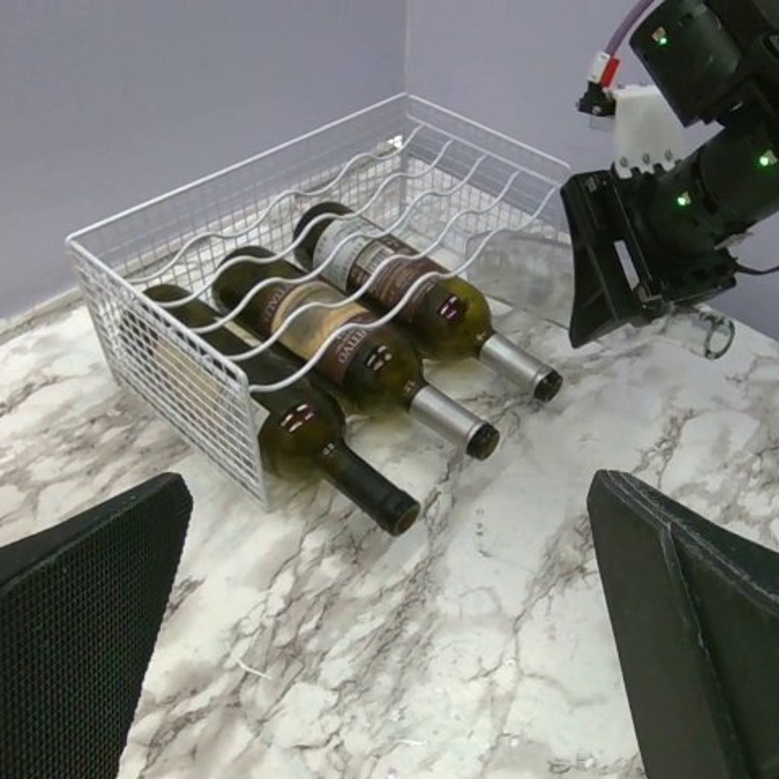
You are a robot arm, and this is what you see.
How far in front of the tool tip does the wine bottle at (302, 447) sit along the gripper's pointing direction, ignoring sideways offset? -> about 21.3 cm
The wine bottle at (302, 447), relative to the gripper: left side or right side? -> left
